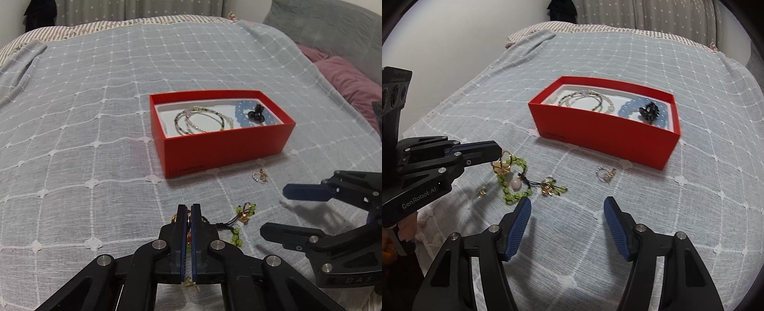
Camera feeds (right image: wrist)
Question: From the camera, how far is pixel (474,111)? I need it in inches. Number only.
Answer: 13.9

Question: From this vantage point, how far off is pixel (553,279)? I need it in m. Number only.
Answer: 0.101

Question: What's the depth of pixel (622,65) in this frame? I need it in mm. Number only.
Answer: 435

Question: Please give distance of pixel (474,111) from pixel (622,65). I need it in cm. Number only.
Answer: 53.2

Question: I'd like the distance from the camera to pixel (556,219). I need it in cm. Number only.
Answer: 14.2

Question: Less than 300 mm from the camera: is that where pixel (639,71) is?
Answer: No

